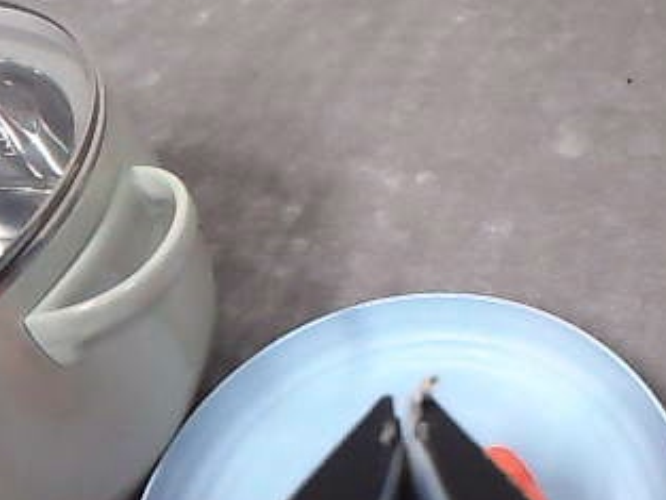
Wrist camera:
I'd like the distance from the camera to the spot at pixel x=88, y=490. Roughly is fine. about 14in
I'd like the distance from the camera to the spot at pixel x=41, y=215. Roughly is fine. about 12in
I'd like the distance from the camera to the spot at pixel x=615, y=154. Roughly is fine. about 18in
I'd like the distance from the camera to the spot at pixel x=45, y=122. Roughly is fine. about 17in
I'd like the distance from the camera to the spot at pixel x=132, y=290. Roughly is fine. about 12in
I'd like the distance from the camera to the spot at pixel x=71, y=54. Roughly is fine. about 15in
